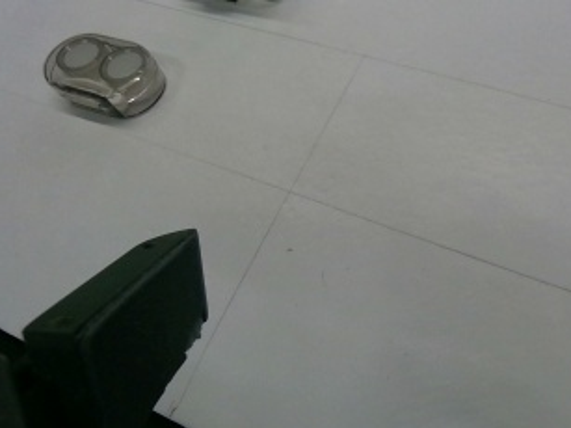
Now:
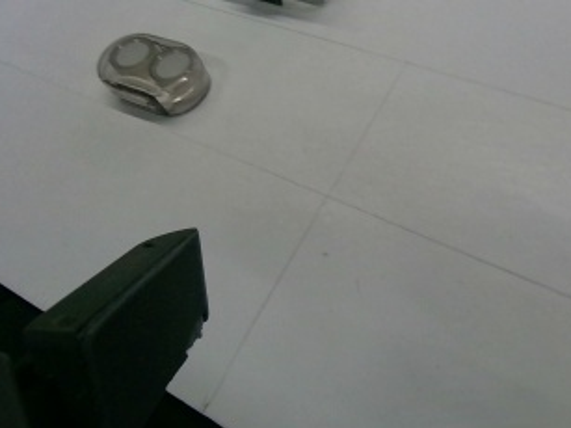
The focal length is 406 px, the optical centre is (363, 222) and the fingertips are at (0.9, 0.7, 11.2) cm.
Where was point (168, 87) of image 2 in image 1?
[120, 87]
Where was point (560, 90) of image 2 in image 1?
[515, 78]
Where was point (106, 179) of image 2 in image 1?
[59, 185]
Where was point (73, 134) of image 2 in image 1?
[21, 140]
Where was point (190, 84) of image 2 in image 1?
[144, 84]
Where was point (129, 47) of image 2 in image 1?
[77, 48]
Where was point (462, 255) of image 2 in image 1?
[426, 244]
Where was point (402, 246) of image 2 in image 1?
[367, 238]
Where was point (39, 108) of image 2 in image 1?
out of view
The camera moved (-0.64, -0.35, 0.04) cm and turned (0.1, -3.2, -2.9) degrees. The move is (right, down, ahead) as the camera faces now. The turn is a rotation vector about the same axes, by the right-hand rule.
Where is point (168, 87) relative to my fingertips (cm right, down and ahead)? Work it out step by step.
Same point in image 1: (120, 87)
Lens distortion: small
With the camera's turn undone = (120, 87) rotated by (-0.1, 3.2, 2.9) degrees = (157, 81)
Shift in x = 157 − 168 = -11 px
Pixels from centre = 157 − 363 = -206 px
Depth = (focal length × move right − pixels from centre × move ahead) ÷ shift = (406 × (-0.64) − (-206) × 0.04) ÷ (-11) = (-259.84 − (-8.24)) ÷ (-11) = -251.6 ÷ (-11) = 22.9 cm
Right of the camera = (x − centre x) × depth ÷ focal length = (168 − 363) × 22.9 ÷ 406 = -11.0 cm
Down from the camera = (y − centre y) × depth ÷ focal length = (87 − 222) × 22.9 ÷ 406 = -7.6 cm
Offset = (right, down, depth) − fingertips = (-11.0, -7.6, 22.9) − (0.9, 0.7, 11.2) = (-11.9, -8.3, 11.7) cm
Between the fingers? no
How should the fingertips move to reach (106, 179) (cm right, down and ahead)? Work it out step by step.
Same point in image 1: (59, 185)
Lens distortion: small
With the camera's turn undone = (59, 185) rotated by (-0.1, 3.2, 2.9) degrees = (95, 173)
Shift in x = 95 − 106 = -11 px
Pixels from centre = 95 − 363 = -268 px
Depth = (focal length × move right − pixels from centre × move ahead) ÷ shift = (406 × (-0.64) − (-268) × 0.04) ÷ (-11) = (-259.84 − (-10.72)) ÷ (-11) = -249.12 ÷ (-11) = 22.6 cm
Right of the camera = (x − centre x) × depth ÷ focal length = (106 − 363) × 22.6 ÷ 406 = -14.3 cm
Down from the camera = (y − centre y) × depth ÷ focal length = (179 − 222) × 22.6 ÷ 406 = -2.4 cm
Offset = (right, down, depth) − fingertips = (-14.3, -2.4, 22.6) − (0.9, 0.7, 11.2) = (-15.2, -3.1, 11.4) cm
Between the fingers? no
